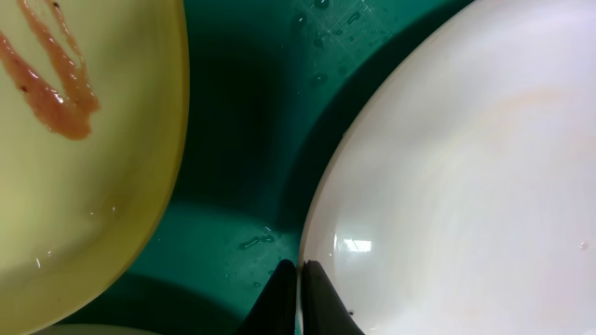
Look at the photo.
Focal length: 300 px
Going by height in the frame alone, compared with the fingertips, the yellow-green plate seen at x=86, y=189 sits higher.
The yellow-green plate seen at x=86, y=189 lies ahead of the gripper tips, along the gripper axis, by 1 cm.
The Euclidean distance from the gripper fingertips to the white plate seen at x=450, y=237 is 6 cm.
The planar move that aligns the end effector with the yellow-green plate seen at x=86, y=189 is 6 cm left and 3 cm up.
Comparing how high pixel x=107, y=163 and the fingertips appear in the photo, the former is higher.
